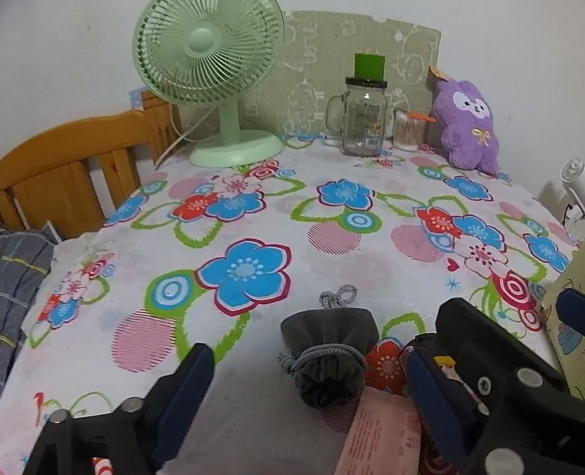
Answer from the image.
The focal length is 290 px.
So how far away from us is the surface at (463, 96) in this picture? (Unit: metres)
0.462m
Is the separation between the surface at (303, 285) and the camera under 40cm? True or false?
true
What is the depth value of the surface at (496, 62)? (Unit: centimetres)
45.5cm
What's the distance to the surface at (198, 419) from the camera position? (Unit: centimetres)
14.0cm
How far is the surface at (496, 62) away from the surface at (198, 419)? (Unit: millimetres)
824mm
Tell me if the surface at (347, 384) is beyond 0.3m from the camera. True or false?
false
